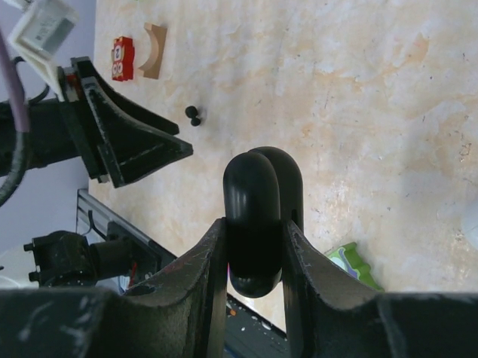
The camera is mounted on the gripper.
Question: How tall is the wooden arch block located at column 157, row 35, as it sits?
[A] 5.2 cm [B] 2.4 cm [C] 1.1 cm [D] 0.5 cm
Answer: [B]

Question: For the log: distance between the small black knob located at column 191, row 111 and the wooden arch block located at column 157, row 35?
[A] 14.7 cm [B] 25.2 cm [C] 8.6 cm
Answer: [A]

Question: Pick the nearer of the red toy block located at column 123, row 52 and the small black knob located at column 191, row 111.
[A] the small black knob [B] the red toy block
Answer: [A]

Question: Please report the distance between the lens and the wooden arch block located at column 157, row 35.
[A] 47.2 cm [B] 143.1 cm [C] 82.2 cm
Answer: [A]

